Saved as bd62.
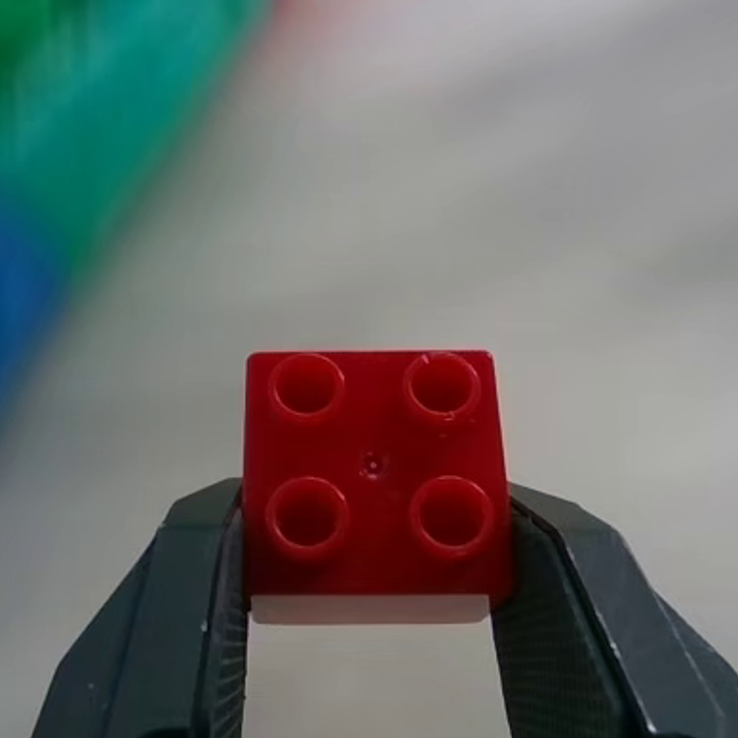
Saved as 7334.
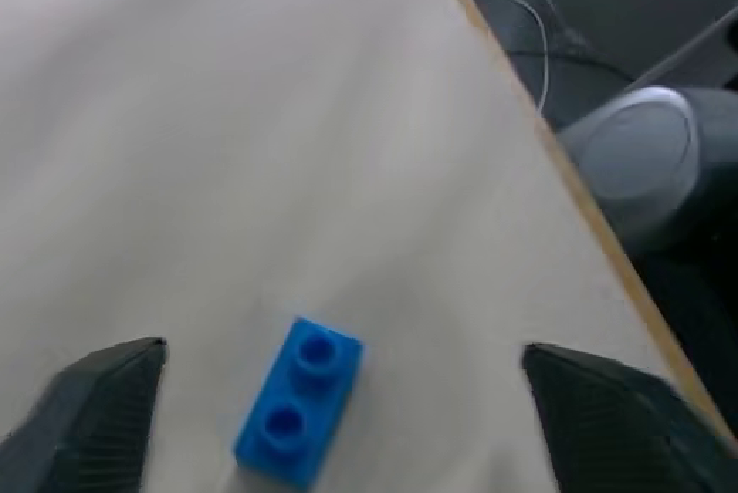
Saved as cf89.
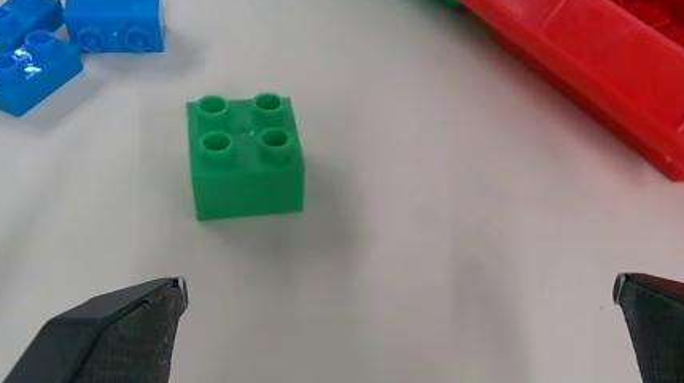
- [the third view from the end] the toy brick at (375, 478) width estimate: 32 mm
